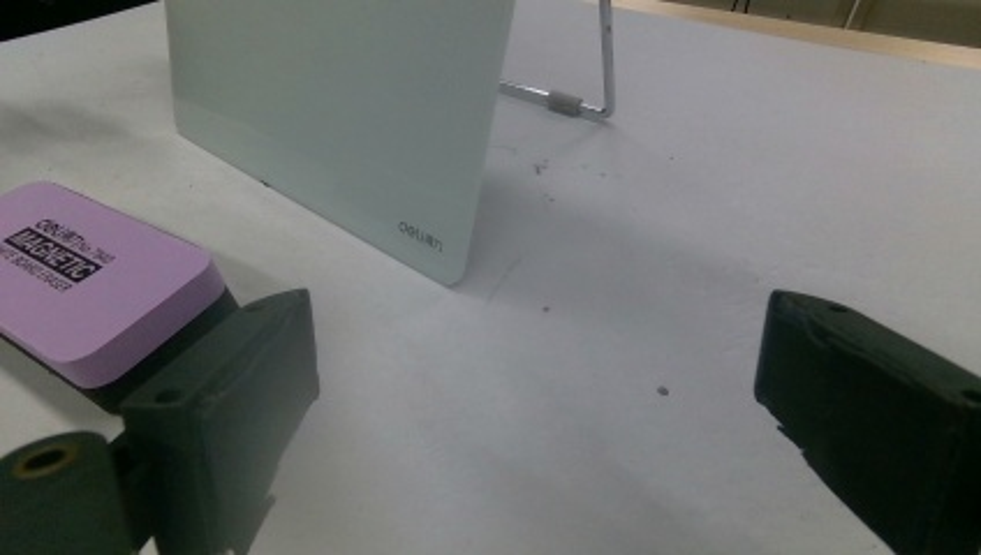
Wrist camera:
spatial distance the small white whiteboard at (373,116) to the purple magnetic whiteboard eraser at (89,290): 106 mm
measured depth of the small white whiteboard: 183 mm
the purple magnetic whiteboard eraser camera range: 151 mm
